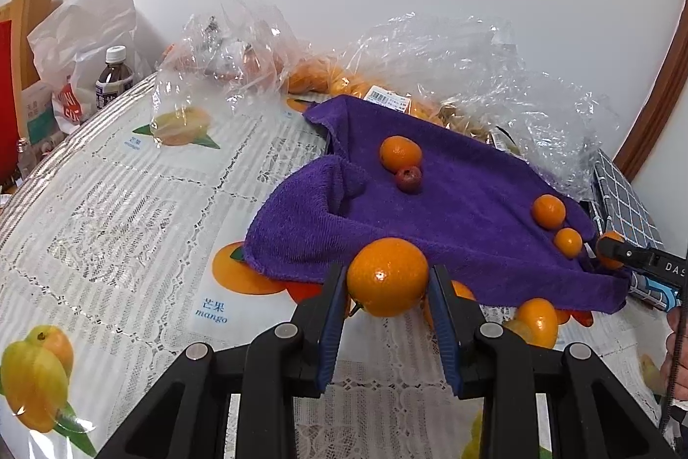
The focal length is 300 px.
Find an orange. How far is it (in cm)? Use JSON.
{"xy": [387, 275], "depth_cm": 11.1}
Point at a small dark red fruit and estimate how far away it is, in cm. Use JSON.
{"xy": [407, 177], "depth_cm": 26.5}
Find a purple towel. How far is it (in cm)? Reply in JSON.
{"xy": [469, 220], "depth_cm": 28.0}
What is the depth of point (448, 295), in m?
0.10
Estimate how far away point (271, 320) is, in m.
0.14
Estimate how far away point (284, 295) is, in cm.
15.3
